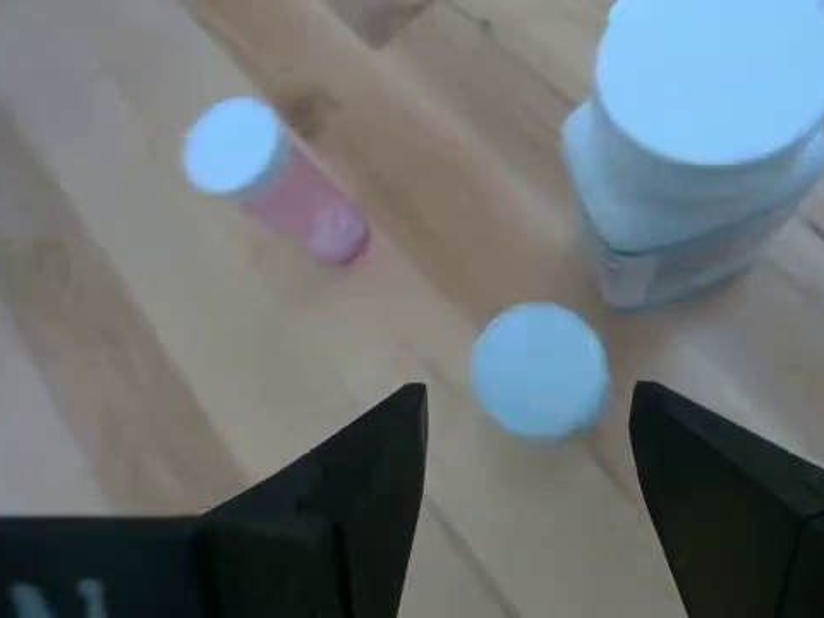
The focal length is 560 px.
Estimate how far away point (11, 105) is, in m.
0.25
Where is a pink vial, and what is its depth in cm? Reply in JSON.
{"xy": [275, 181], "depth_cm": 13.9}
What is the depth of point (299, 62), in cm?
22.3
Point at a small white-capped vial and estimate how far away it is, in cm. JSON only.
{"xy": [538, 371], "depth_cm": 10.9}
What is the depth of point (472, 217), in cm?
18.9
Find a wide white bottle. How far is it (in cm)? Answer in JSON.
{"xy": [704, 146], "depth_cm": 9.0}
